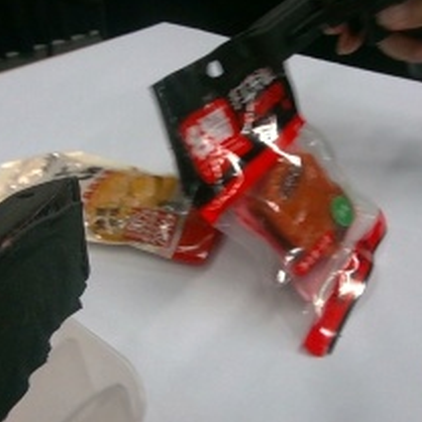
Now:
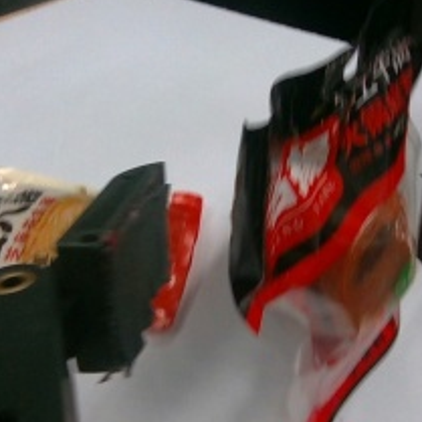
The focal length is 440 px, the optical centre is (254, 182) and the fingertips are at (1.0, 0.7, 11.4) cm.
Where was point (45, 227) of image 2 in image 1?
[105, 188]
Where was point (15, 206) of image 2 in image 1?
[82, 175]
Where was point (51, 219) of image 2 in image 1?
[110, 183]
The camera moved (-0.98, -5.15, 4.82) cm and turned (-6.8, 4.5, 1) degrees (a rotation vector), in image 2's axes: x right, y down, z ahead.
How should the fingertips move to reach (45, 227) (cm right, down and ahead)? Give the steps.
Same point in image 1: (105, 188)
Lens distortion: small
Without the rotation = (105, 188) rotated by (6.8, -4.5, -1) degrees = (64, 138)
Shift in y = 138 - 227 = -89 px
Pixels from centre = 138 - 182 = -44 px
Depth = (focal length * move down - pixels from centre * move ahead) / shift = (440 * (-5.15) - (-44) * 4.82) / (-89) = (-2266 - (-212.08)) / (-89) = -2053.92 / (-89) = 23.1 cm
Right of the camera = (x - centre x) * depth / focal length = (45 - 254) * 23.1 / 440 = -11.0 cm
Down from the camera = (y - centre y) * depth / focal length = (227 - 182) * 23.1 / 440 = 2.4 cm
From the fingertips = (right, down, depth) - fingertips = (-11.0, 2.4, 23.1) - (1.0, 0.7, 11.4) = (-12.0, 1.7, 11.7) cm
Between the fingers? no
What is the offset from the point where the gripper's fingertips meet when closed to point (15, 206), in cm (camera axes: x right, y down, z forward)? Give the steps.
Same point in image 1: (82, 175)
Lens distortion: small
Without the rotation = (82, 175) rotated by (6.8, -4.5, -1) degrees = (38, 125)
Shift in y = 125 - 206 = -81 px
Pixels from centre = 125 - 182 = -57 px
Depth = (focal length * move down - pixels from centre * move ahead) / shift = (440 * (-5.15) - (-57) * 4.82) / (-81) = (-2266 - (-274.74)) / (-81) = -1991.26 / (-81) = 24.6 cm
Right of the camera: about -13.5 cm
Down from the camera: about 1.4 cm
From the fingertips = (right, down, depth) - fingertips = (-13.5, 1.4, 24.6) - (1.0, 0.7, 11.4) = (-14.5, 0.7, 13.2) cm
Between the fingers? no
